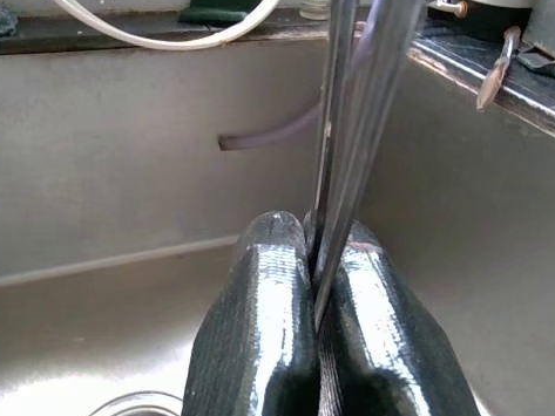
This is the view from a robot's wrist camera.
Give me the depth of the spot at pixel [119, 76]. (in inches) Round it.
15 inches.

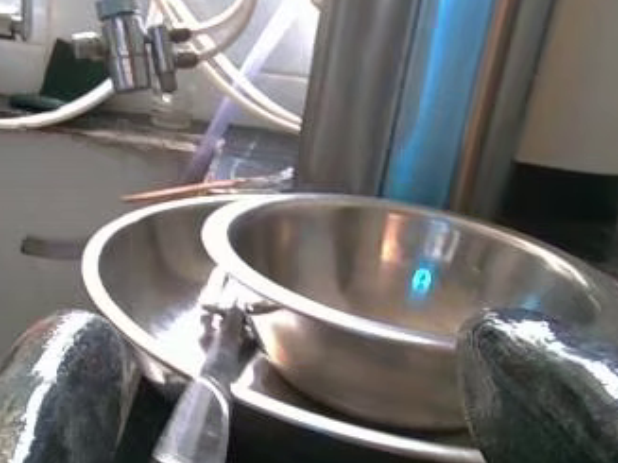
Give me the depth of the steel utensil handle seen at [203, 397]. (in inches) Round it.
5 inches.

